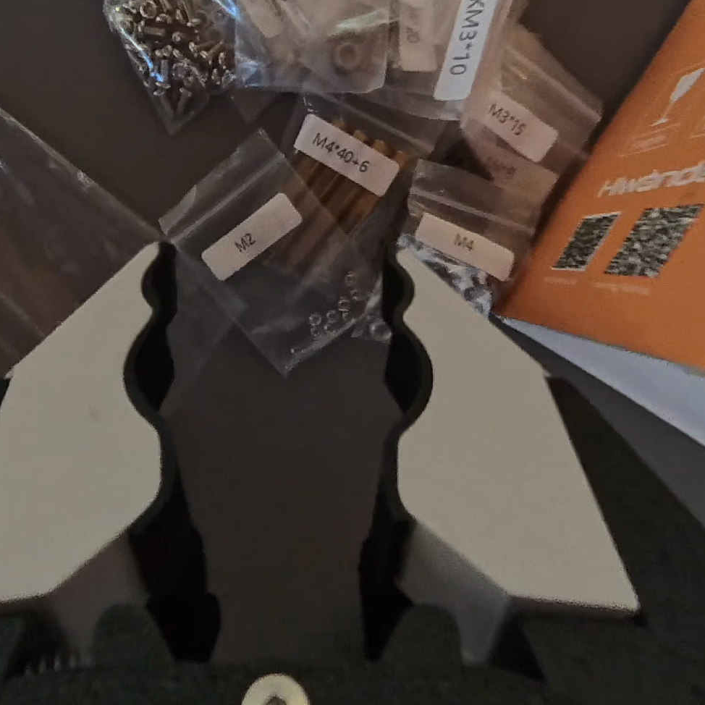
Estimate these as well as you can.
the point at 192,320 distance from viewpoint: 16.9 centimeters
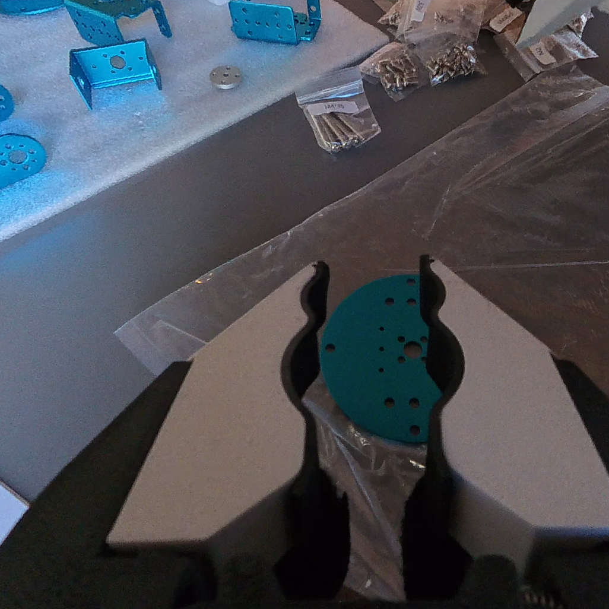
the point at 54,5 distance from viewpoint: 37.6 centimeters
